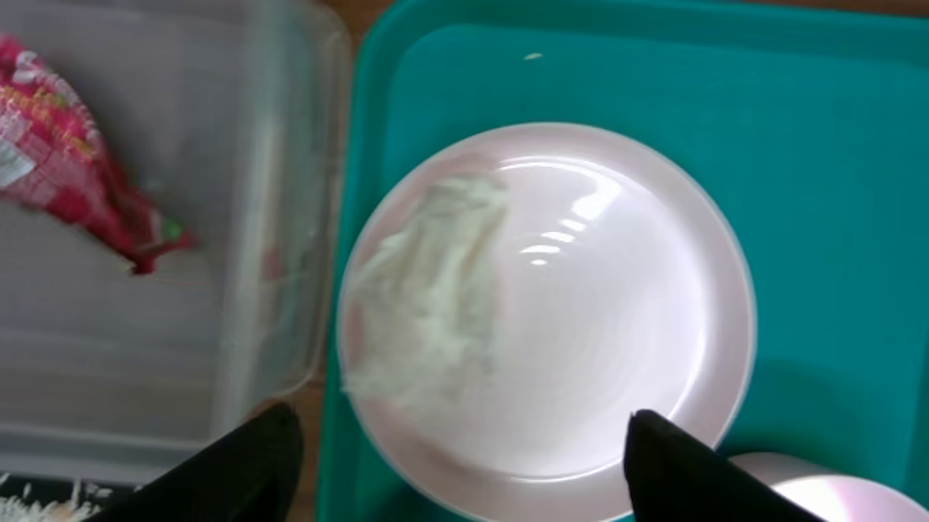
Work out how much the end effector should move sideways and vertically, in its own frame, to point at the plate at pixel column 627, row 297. It's 0.079 m to the right and 0.044 m down.
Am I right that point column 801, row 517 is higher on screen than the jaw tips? No.
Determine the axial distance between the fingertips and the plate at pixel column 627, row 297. The plate at pixel column 627, row 297: 0.127 m.
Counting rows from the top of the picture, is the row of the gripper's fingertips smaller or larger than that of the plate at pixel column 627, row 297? The row number is larger for the gripper's fingertips.
